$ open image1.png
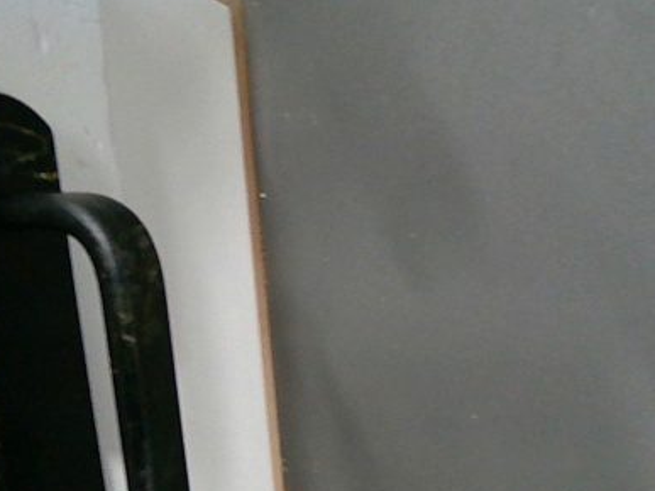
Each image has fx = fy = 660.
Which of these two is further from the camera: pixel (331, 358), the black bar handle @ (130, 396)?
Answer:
Pixel (331, 358).
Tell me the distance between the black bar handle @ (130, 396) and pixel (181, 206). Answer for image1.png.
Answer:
5 inches.
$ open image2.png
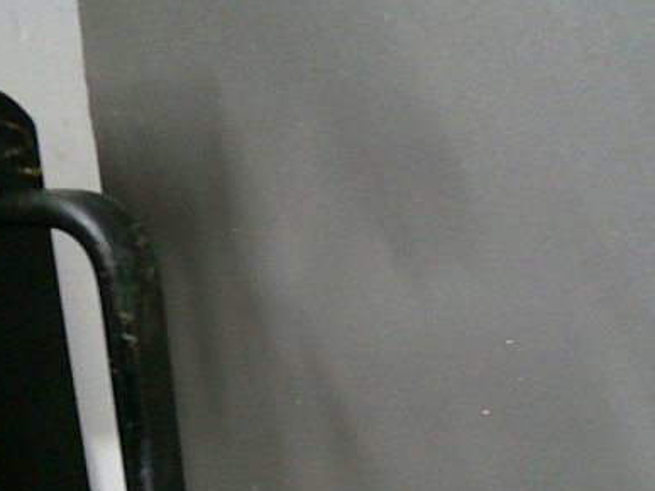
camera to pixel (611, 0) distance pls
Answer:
9 inches.
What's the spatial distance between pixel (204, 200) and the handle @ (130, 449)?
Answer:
7 inches.
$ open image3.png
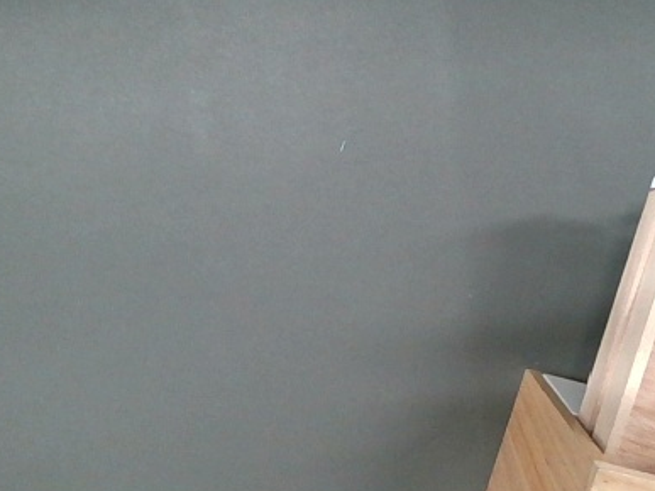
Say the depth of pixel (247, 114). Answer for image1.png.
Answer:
11 inches.
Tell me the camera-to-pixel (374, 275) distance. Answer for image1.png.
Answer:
11 inches.
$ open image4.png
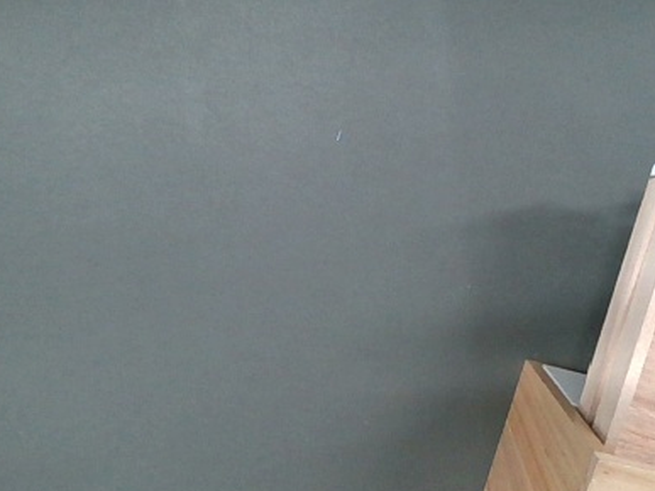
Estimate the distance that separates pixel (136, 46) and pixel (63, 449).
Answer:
14 inches.
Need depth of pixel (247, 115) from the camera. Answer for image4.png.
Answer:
22 inches.
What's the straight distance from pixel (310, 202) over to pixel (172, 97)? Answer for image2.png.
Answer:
3 inches.
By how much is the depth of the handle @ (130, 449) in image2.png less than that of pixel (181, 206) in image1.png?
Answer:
4 inches.
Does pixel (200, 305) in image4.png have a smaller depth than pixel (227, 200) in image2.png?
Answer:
No.
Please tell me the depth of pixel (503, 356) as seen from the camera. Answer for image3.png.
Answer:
23 inches.
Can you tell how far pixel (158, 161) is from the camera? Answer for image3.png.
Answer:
23 inches.
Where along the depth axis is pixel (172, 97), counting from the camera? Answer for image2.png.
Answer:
12 inches.
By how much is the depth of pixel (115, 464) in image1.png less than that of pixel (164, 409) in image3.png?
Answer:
18 inches.
